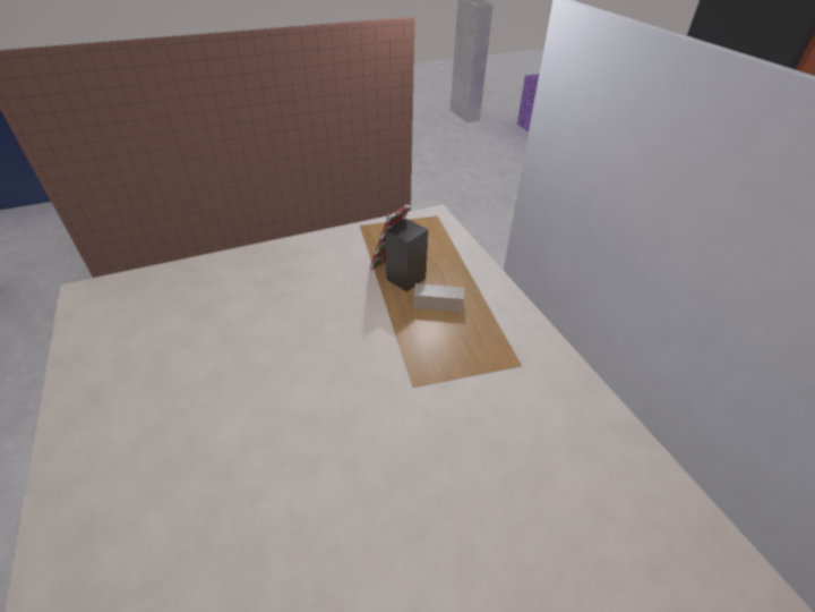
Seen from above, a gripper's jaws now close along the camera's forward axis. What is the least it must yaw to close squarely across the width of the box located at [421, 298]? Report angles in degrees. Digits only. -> 6
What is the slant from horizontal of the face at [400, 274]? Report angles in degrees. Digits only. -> 90
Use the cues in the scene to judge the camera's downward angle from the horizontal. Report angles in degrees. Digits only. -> 42
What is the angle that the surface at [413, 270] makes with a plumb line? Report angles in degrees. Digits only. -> 0
